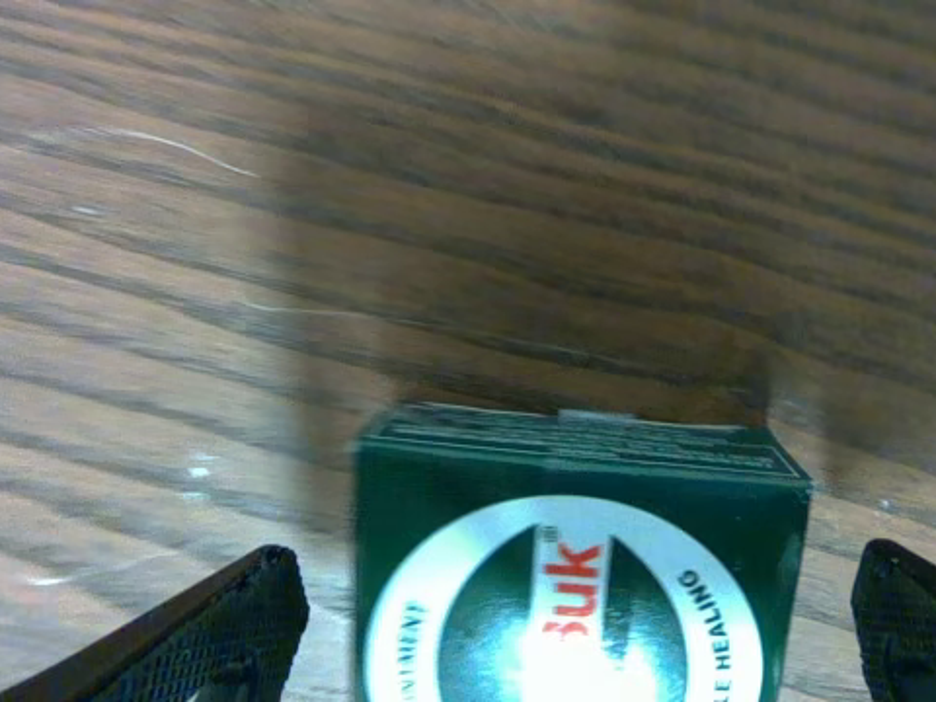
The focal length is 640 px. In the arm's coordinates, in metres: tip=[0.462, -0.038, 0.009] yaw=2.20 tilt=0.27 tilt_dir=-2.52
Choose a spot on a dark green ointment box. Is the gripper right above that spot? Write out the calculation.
Dark green ointment box: pixel (582, 539)
Where the gripper would land: (556, 576)
Offset right in the picture ≈ 0.004 m
Offset up in the picture ≈ 0.011 m
Picture right, in the arm's axes = (cos(yaw), sin(yaw)) = (cos(2.20), sin(2.20)) = (-0.589, 0.808)
Picture up, in the arm's axes = (-sin(yaw), cos(yaw)) = (-0.808, -0.589)
Move = offset right · picture right + offset up · picture up = 0.004 · (-0.589, 0.808) + 0.011 · (-0.808, -0.589) = (-0.011, -0.003) m
New position = tip + move = (0.462, -0.038) + (-0.011, -0.003) = (0.451, -0.041) m
Distance to move = √((-0.011)² + (-0.003)²) = 0.011 m
Lined up (within 0.02 m)? 0.011 < 0.02, so yes
